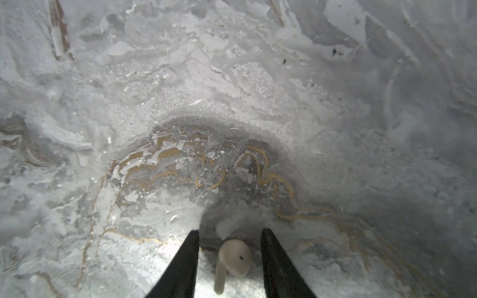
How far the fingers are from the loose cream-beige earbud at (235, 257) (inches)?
0.4
